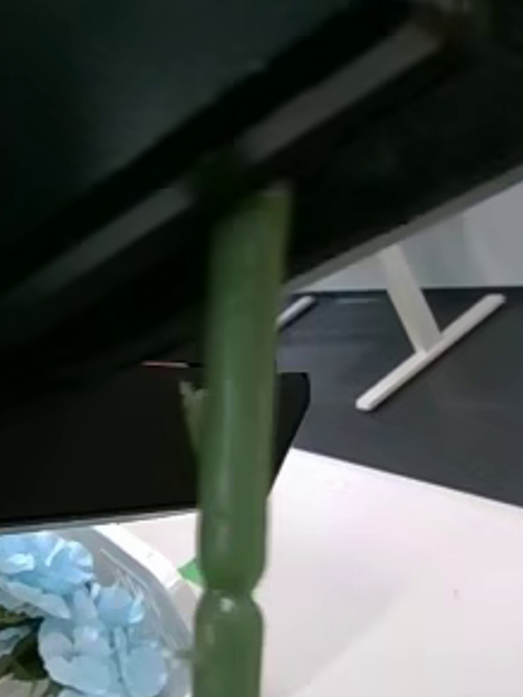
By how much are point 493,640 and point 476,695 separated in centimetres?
4.8

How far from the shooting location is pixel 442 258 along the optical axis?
3.14 meters

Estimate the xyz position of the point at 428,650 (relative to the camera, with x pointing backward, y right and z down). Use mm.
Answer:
(-619, 113, 203)

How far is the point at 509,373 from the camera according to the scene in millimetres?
2551

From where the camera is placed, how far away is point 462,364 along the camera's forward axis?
2.74m

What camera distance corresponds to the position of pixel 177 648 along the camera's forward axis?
69.8 centimetres

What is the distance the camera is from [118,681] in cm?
65.0

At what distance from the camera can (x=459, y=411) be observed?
2.51 m

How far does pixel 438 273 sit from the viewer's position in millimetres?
3199

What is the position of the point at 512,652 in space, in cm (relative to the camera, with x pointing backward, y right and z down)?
(-58.2, 15.8, 19.2)

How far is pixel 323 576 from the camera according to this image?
2.492ft

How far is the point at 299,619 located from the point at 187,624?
0.12 metres

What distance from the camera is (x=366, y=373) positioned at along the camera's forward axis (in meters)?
3.00

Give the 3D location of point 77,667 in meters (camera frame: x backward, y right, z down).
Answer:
(-0.636, -0.130, 0.226)
